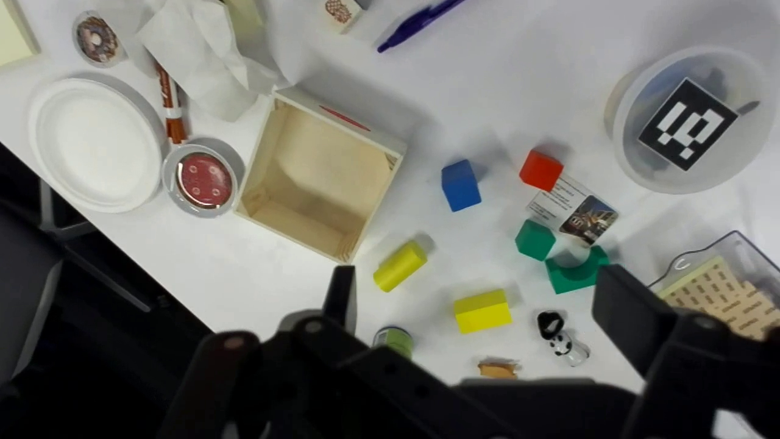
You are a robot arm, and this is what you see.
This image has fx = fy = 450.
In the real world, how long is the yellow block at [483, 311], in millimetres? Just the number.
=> 61
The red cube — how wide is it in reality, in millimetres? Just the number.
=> 35
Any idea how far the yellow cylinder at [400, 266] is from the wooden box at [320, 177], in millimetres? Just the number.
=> 133
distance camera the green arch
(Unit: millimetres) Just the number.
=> 490
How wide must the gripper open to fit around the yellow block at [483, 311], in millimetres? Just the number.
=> 40
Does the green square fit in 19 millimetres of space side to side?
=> No
